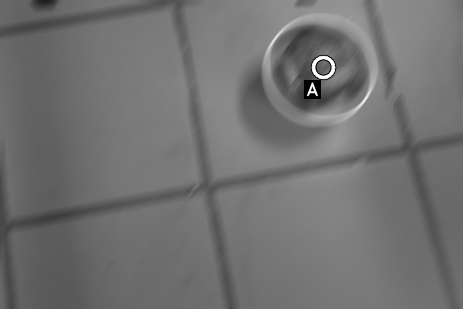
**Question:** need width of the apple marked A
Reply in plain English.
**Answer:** The apple marked A is approximately 8.1 cm in width.

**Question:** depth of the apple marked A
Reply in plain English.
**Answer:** The apple marked A is at a depth of 42.5 cm.

